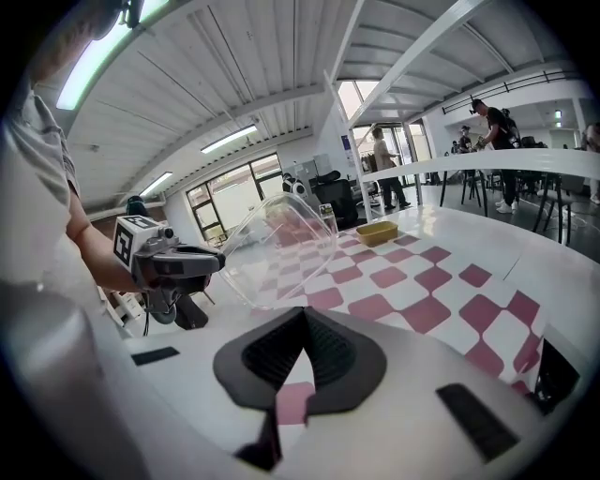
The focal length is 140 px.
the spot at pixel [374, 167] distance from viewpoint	12.4 feet
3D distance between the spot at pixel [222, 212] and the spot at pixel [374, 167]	16.6 feet
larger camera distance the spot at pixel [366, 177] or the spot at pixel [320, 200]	the spot at pixel [320, 200]
